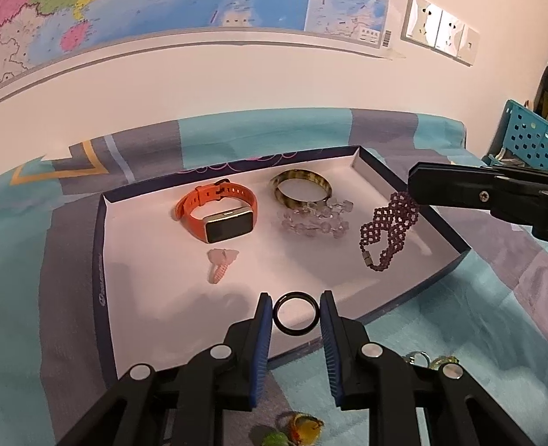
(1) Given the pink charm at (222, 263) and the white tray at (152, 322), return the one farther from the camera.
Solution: The pink charm
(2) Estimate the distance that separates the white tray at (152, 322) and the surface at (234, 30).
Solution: 0.306m
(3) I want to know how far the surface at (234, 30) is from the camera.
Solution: 0.252m
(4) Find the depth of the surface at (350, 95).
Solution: 0.374m
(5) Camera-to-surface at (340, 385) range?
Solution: 0.067m
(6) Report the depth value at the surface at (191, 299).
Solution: 0.181m
